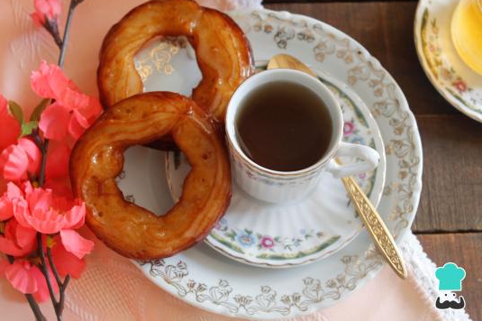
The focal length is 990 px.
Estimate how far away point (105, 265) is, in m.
0.590
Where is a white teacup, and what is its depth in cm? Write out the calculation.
Pixel: (295, 178)
Endpoints: (225, 126), (371, 169)
Apparent size = sqrt((371 - 225)**2 + (169 - 126)**2) = 152 px
Actual size ~ 8.4 cm
Depth = focal length * actual size / apparent size = 990 * 8.4 / 152 = 54.7 cm
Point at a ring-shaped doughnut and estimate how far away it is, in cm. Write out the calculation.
Pixel: (109, 164)
Endpoints: (141, 258), (161, 92)
Apparent size = sqrt((161 - 141)**2 + (258 - 92)**2) = 167 px
Actual size ~ 9.4 cm
Depth = focal length * actual size / apparent size = 990 * 9.4 / 167 = 55.7 cm
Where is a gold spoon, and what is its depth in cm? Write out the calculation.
Pixel: (355, 189)
Endpoints: (283, 54), (404, 278)
Apparent size = sqrt((404 - 283)**2 + (278 - 54)**2) = 255 px
Actual size ~ 14.4 cm
Depth = focal length * actual size / apparent size = 990 * 14.4 / 255 = 55.9 cm
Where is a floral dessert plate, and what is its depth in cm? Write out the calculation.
Pixel: (300, 217)
Endpoints: (217, 250), (383, 149)
Apparent size = sqrt((383 - 217)**2 + (250 - 149)**2) = 194 px
Actual size ~ 11.2 cm
Depth = focal length * actual size / apparent size = 990 * 11.2 / 194 = 57.2 cm
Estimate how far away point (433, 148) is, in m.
0.622
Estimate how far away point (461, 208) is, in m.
0.610
